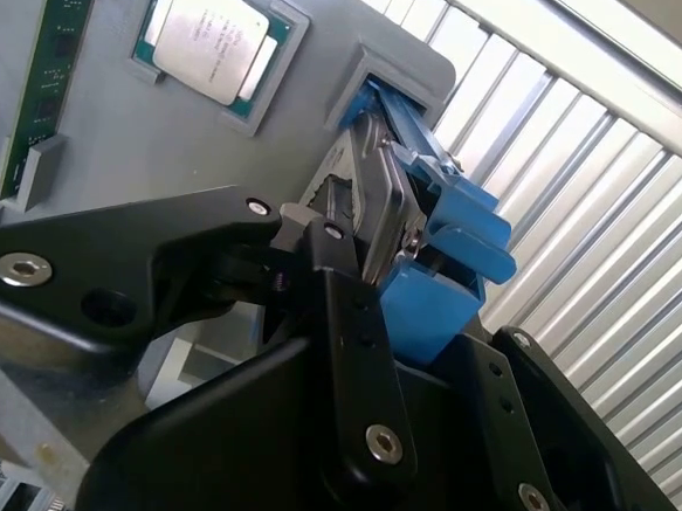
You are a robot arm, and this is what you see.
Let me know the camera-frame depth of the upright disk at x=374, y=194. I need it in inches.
around 5.2 in

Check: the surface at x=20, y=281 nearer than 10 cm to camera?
yes

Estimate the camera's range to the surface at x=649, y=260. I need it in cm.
around 27.5 cm

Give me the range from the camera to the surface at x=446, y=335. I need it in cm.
around 10.7 cm

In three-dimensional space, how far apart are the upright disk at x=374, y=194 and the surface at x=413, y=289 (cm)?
around 3.9 cm

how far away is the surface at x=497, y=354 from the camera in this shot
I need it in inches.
around 4.1 in

